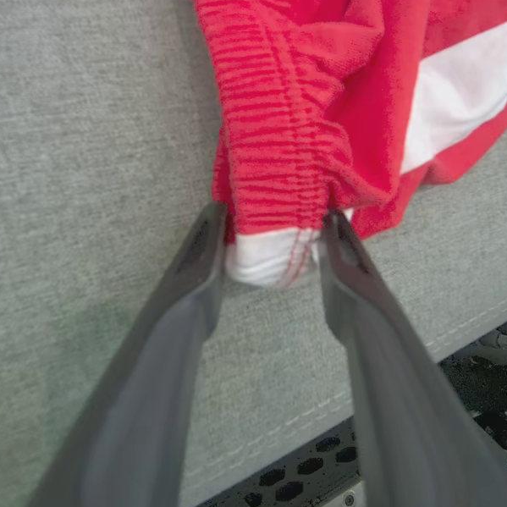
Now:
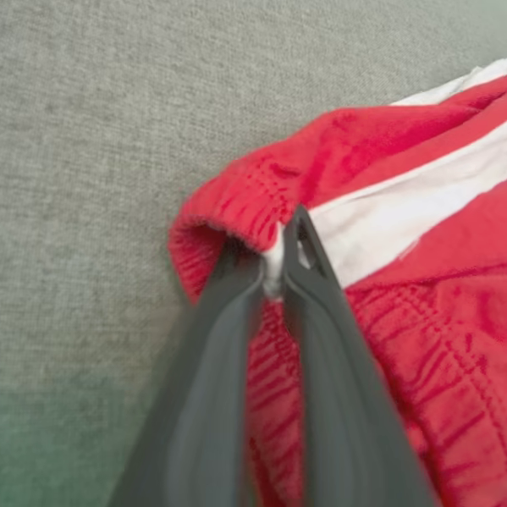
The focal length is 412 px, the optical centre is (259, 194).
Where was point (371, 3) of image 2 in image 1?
out of view
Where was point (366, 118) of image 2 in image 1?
out of view
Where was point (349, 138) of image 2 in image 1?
out of view
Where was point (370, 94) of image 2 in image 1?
out of view
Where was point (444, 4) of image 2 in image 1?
out of view
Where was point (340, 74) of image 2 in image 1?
out of view
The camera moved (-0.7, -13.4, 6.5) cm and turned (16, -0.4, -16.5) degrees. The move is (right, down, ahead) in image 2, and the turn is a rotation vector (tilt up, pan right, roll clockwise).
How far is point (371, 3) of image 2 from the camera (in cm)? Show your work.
Match in image 1: out of view, so can't triangulate
Depth ≈ 18.4 cm
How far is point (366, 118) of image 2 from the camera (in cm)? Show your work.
Match in image 1: out of view, so can't triangulate
Depth ≈ 13.8 cm
